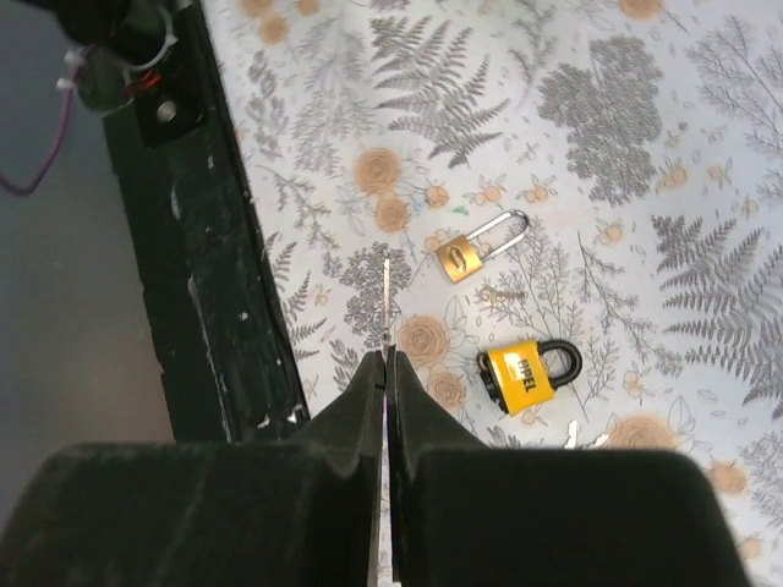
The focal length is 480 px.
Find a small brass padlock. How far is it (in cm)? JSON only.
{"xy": [458, 256], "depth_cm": 36.7}
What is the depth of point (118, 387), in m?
0.449
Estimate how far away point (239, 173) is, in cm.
43.9
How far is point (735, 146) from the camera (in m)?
0.336
